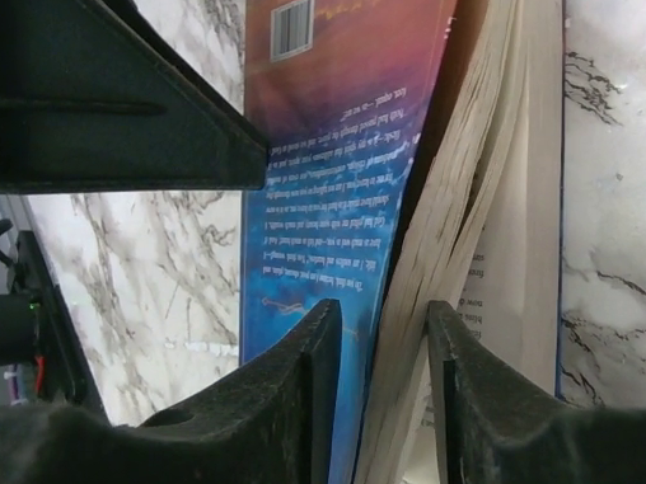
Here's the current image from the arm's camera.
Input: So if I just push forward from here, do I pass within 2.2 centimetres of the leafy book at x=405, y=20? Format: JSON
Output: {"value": false}
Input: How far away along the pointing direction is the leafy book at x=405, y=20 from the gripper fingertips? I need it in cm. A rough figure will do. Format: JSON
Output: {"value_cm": 8}
